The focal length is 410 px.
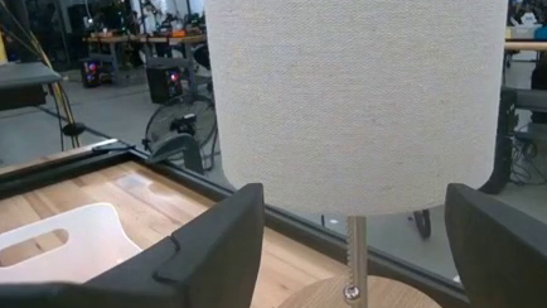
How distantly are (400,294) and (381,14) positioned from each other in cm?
25.2

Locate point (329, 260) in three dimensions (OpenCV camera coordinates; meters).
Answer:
(0.061, 0.114, 0.439)

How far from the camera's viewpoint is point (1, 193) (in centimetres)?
66.8

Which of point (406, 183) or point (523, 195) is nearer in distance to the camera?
point (406, 183)

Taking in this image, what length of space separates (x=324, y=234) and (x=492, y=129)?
29.7 centimetres

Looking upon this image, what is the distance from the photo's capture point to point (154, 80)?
419.4cm

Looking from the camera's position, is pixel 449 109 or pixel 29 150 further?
pixel 29 150

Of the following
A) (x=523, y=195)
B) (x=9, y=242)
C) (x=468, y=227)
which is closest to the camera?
(x=468, y=227)

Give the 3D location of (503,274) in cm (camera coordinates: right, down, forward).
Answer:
(4.5, 2.4, 7.6)

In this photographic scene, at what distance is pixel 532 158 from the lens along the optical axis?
231.6 centimetres

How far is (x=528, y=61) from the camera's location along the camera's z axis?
6.881 ft

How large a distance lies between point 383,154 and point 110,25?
5.277 m

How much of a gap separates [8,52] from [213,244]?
4.421 ft

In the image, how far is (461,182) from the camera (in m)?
0.185

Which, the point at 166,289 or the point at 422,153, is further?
the point at 422,153

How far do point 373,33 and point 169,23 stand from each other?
4774mm

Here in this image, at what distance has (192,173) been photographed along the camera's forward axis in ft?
2.121

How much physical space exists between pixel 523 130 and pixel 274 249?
248.7 centimetres

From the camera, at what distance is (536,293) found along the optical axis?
0.067 m

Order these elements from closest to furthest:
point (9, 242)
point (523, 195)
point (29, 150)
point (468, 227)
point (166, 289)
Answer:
point (166, 289)
point (468, 227)
point (9, 242)
point (523, 195)
point (29, 150)

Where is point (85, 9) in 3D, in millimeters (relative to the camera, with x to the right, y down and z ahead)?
(-2100, -1632, 4762)

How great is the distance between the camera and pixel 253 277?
95 mm

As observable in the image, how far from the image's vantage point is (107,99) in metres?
4.255
